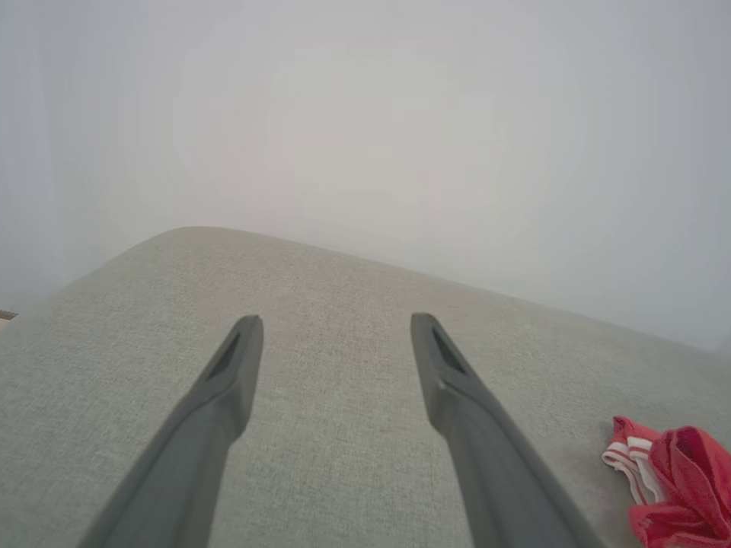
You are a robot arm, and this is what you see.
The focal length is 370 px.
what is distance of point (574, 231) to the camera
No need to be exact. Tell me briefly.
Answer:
It's roughly 68 cm from the lens.
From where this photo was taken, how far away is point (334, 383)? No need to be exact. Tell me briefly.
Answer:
I'd say 30 cm.
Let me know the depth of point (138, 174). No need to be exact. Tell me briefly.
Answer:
Approximately 67 cm.
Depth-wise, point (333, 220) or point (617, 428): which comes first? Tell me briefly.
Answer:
Point (617, 428) is nearer the lens.
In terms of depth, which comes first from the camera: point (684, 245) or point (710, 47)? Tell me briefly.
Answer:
It looks like point (710, 47) is nearer.
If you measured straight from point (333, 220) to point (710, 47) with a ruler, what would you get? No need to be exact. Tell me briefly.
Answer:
I get 62 cm.
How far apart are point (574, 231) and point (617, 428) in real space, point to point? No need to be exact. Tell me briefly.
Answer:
Around 46 cm.
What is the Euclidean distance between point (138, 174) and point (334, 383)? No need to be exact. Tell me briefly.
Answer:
~61 cm
